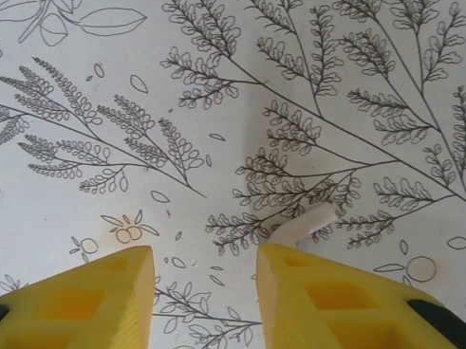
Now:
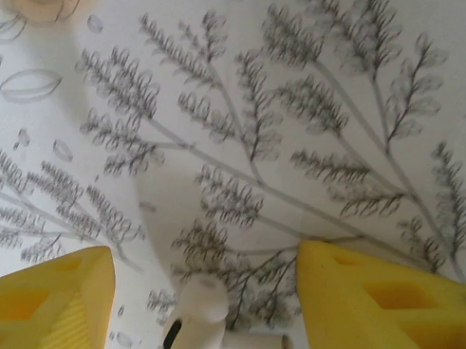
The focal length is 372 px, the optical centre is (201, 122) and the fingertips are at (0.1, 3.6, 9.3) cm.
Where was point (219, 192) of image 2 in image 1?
[284, 124]
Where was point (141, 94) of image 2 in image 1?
[223, 36]
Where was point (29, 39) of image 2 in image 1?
out of view
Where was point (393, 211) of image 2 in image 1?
[421, 139]
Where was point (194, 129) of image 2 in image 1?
[267, 69]
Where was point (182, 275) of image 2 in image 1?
[242, 198]
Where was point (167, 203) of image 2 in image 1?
[236, 133]
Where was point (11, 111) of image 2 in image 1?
[88, 45]
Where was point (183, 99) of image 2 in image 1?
[261, 42]
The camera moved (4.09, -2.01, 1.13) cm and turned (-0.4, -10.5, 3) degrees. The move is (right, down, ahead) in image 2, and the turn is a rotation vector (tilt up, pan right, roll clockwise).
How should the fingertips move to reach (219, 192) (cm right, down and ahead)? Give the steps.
Same point in image 1: (284, 124)
Lens distortion: small
With the camera's turn undone = (284, 124) rotated by (0.4, 10.5, -3) degrees = (359, 115)
Disparity in x = 359 - 219 = 140 px
Pixels from centre = 359 - 201 = 158 px
Depth = (focal length × move right - pixels from centre × move ahead) / disparity = (372 × 4.09 - 158 × 1.13) / 140 = (1521.48 - 178.54) / 140 = 1342.94 / 140 = 9.6 cm
Right of the camera = (x - centre x) × depth / focal length = (219 - 201) × 9.6 / 372 = 0.5 cm
Down from the camera = (y - centre y) × depth / focal length = (192 - 122) × 9.6 / 372 = 1.8 cm
Offset = (right, down, depth) - fingertips = (0.5, 1.8, 9.6) - (0.1, 3.6, 9.3) = (0.4, -1.8, 0.3) cm
Would closing now pinch that exact spot? maybe
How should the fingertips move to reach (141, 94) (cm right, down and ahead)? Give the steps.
Same point in image 1: (223, 36)
Lens distortion: small
With the camera's turn undone = (223, 36) rotated by (0.4, 10.5, -3) degrees = (288, 28)
Disparity in x = 288 - 141 = 147 px
Pixels from centre = 288 - 201 = 87 px
Depth = (focal length × move right - pixels from centre × move ahead) / disparity = (372 × 4.09 - 87 × 1.13) / 147 = (1521.48 - 98.31) / 147 = 1423.17 / 147 = 9.7 cm
Right of the camera = (x - centre x) × depth / focal length = (141 - 201) × 9.7 / 372 = -1.6 cm
Down from the camera = (y - centre y) × depth / focal length = (94 - 122) × 9.7 / 372 = -0.7 cm
Offset = (right, down, depth) - fingertips = (-1.6, -0.7, 9.7) - (0.1, 3.6, 9.3) = (-1.7, -4.3, 0.4) cm
Would closing now pinch that exact spot? no
